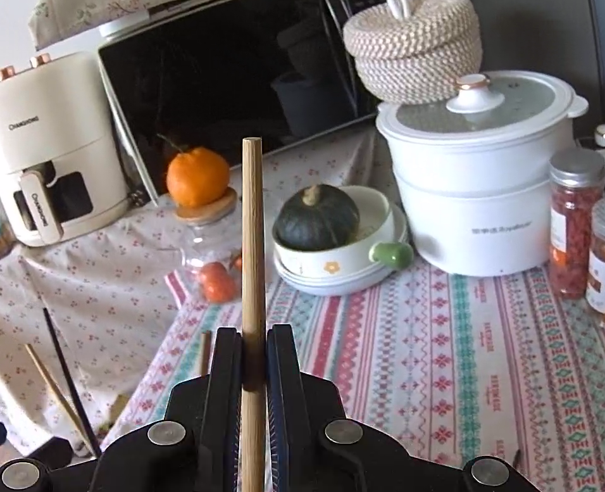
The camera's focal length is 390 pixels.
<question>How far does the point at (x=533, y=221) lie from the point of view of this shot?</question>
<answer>45.9 centimeters</answer>
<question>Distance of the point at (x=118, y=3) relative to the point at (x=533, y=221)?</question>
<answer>57.1 centimeters</answer>
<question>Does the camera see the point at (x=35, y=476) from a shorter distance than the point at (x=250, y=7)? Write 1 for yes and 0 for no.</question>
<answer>1</answer>
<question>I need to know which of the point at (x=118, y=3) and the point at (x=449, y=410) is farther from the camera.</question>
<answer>The point at (x=118, y=3)</answer>
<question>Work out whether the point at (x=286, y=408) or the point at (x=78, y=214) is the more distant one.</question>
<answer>The point at (x=78, y=214)</answer>
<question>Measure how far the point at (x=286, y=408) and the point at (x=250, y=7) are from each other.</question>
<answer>65.3 centimeters</answer>
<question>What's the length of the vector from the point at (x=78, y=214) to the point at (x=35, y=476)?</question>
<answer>73.7 centimeters</answer>
